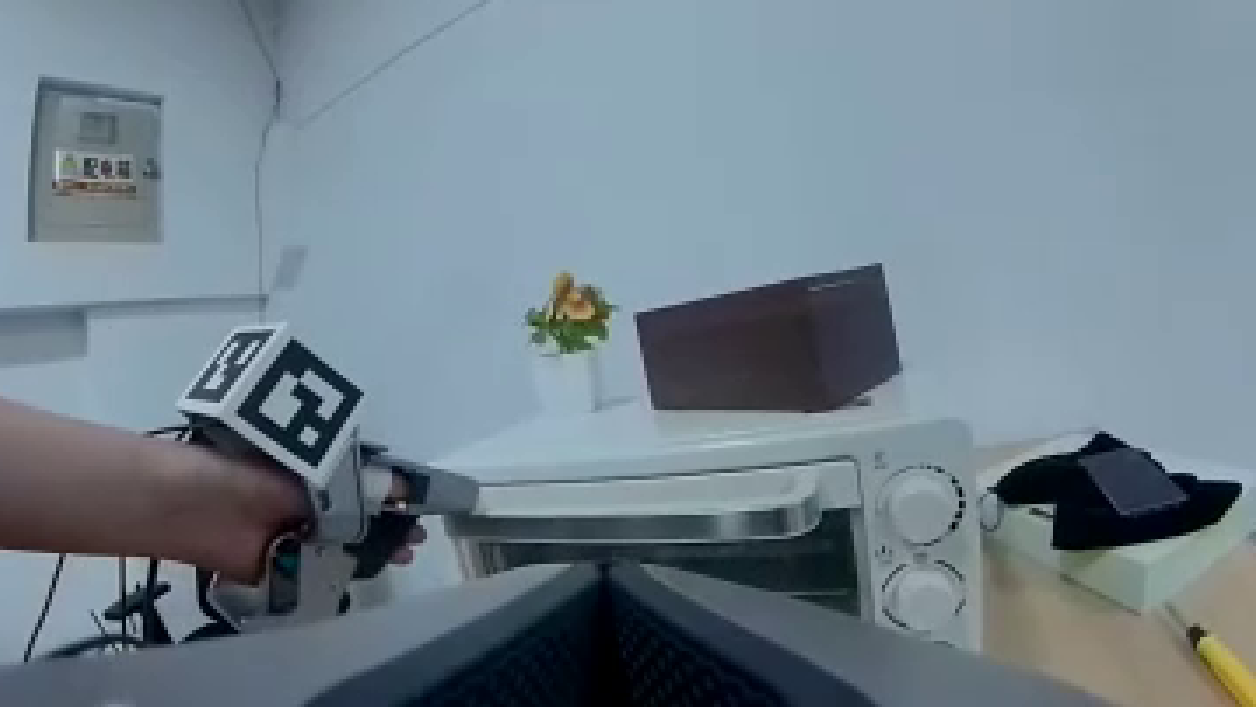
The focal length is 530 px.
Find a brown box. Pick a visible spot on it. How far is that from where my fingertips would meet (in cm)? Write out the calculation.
Where the fingertips would meet: at (584, 559), depth ≈ 10.7 cm
Brown box: at (795, 344), depth ≈ 37.1 cm
Ahead = object depth - fingertip depth = 37.1 - 10.7 = 26.4 cm
Right of the fingertips ≈ 13.5 cm
Down from the fingertips ≈ -2.8 cm
Distance = sqrt(ahead^2 + right^2 + down^2) = sqrt(26.4^2 + 13.5^2 + (-2.8)^2) = 29.8 cm
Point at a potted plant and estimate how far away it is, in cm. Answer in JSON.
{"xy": [568, 327], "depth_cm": 56.5}
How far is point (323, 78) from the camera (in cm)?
172.3
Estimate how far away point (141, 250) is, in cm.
139.8
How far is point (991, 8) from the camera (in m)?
0.858
